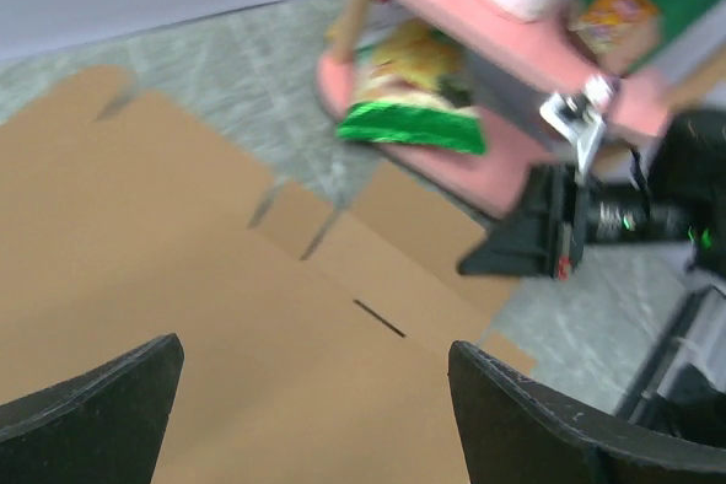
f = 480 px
<question>From the tips of the fingers, how far forward along the approach axis is the cardboard @ (96, 235)?</question>
<answer>about 24.0 cm</answer>
<question>Looking at the gripper, is the cardboard @ (96, 235) off to its left or its right?</question>
<answer>left</answer>
